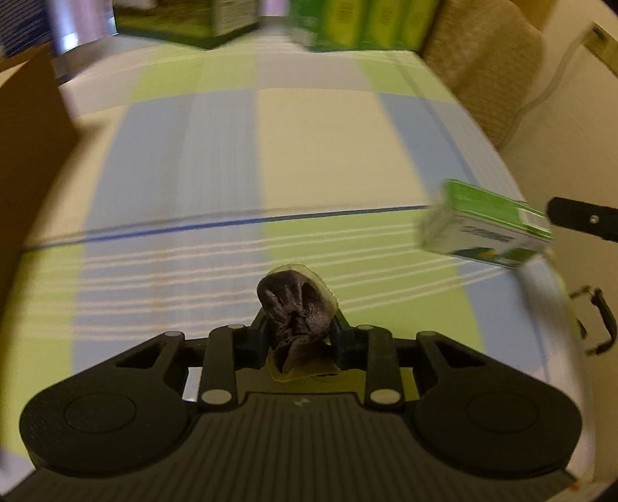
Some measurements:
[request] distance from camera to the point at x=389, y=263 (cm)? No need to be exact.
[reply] ~20 centimetres
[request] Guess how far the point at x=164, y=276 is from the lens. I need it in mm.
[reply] ~175 millimetres
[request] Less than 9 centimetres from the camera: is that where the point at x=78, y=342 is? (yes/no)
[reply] No
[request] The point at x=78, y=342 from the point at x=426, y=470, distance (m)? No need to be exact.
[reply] ~0.20 metres
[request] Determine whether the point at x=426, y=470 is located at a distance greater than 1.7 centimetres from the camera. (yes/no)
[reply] Yes
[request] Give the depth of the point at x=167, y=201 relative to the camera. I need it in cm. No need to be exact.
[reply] ~20 centimetres
